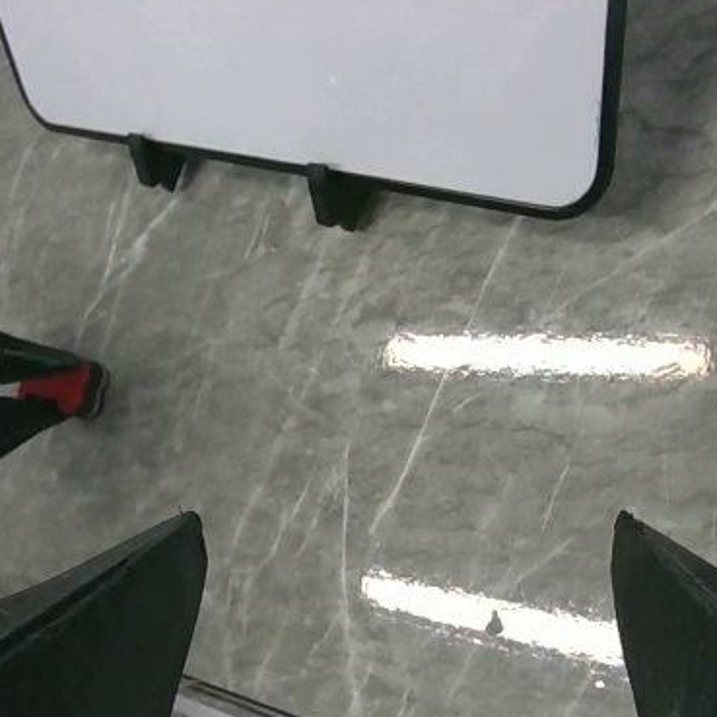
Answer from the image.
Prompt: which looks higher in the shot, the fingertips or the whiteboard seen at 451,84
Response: The whiteboard seen at 451,84.

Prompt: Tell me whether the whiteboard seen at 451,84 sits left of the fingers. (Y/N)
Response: N.

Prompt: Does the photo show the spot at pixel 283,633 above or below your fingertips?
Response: Below.

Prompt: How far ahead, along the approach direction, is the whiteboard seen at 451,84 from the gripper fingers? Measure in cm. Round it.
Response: About 23 centimetres.

